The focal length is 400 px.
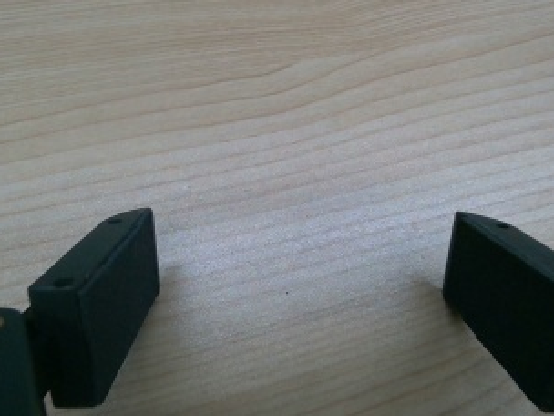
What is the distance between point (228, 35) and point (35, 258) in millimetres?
105

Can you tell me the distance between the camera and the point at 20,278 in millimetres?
108

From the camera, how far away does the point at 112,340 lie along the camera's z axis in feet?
0.226

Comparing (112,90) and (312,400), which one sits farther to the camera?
(112,90)

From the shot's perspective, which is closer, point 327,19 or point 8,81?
point 8,81

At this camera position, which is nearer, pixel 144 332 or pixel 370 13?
pixel 144 332

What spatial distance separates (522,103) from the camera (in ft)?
0.476

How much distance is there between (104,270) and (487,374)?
0.097 metres

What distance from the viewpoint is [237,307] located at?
4.24 inches

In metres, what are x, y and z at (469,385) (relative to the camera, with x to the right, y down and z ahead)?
(0.049, 0.045, 0.101)

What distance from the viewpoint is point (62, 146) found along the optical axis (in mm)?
128

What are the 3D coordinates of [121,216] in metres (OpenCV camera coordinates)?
(-0.034, 0.002, 0.086)

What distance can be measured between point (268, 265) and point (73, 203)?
63mm

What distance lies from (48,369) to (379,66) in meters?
0.140

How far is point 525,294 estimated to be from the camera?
0.235 ft

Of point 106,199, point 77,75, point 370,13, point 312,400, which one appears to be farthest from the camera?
point 370,13

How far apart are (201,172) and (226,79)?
0.130 feet

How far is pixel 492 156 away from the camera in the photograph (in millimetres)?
134

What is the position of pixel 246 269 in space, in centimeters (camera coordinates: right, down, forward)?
(-0.9, 1.7, 11.3)

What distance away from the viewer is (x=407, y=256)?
0.384ft

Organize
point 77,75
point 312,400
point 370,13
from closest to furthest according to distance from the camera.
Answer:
1. point 312,400
2. point 77,75
3. point 370,13

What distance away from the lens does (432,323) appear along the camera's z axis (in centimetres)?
10.8
